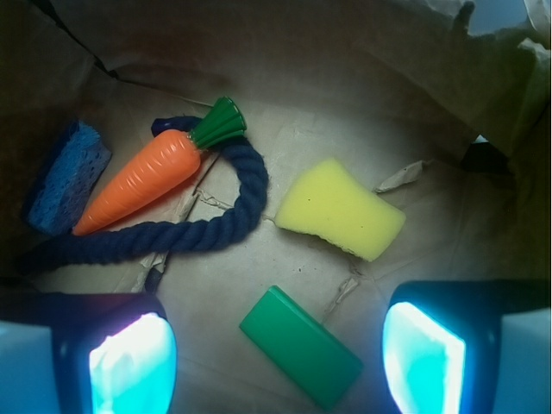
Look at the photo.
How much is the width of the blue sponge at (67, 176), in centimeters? 3.0 cm
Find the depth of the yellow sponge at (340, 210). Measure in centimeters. 13.4 cm
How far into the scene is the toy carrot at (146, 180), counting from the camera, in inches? 6.3 in
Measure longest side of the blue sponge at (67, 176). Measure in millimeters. 69 mm
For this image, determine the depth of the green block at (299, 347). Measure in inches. 5.7 in
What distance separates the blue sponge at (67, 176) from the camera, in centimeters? 16.3 cm
